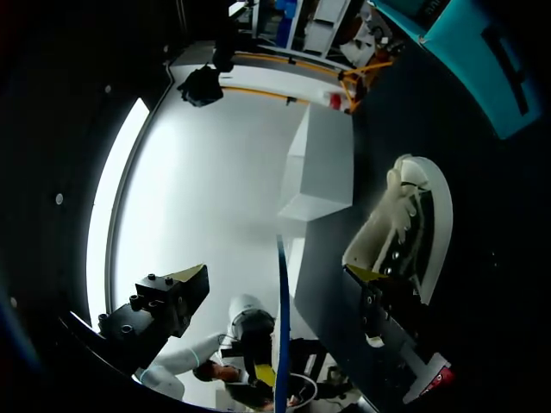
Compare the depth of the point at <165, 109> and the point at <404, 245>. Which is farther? point at <165, 109>
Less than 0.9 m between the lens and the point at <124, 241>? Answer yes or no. no
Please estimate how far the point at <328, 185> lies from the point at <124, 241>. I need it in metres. 1.98
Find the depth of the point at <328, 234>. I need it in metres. 0.54
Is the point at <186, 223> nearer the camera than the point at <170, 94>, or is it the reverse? point at <186, 223>
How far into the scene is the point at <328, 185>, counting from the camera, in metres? 0.43
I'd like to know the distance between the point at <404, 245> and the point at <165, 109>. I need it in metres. 2.50
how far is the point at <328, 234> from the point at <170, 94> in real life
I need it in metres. 2.52
